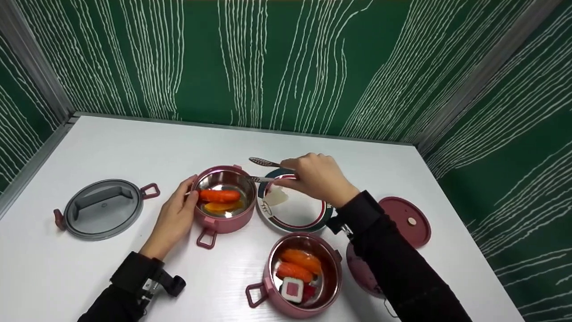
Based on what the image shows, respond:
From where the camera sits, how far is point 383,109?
78.7 cm

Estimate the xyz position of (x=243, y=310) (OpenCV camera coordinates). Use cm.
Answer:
(-5.8, 27.4, 43.7)

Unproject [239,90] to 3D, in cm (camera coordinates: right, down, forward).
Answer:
(-10.5, -21.3, 69.6)

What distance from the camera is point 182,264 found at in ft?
1.546

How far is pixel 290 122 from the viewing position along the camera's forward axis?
806 mm

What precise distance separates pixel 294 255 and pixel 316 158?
208 mm

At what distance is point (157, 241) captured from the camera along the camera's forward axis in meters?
0.407

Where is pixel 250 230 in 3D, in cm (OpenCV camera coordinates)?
(-5.7, 15.7, 54.7)

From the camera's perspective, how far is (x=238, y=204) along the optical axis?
0.565 m

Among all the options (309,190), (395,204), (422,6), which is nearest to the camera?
(309,190)

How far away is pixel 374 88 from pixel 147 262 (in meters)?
0.720

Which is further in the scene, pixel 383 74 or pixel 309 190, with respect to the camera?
pixel 383 74

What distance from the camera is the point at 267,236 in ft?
1.785

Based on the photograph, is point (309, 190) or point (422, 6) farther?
point (422, 6)

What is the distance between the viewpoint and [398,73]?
678 mm

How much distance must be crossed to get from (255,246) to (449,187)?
0.699 m

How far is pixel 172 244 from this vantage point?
416 millimetres

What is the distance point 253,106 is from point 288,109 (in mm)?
111

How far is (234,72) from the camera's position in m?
0.651

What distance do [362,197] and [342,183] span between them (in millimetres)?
41

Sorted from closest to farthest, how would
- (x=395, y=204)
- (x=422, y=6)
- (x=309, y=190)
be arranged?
(x=309, y=190) < (x=422, y=6) < (x=395, y=204)

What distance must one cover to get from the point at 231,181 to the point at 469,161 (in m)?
0.725
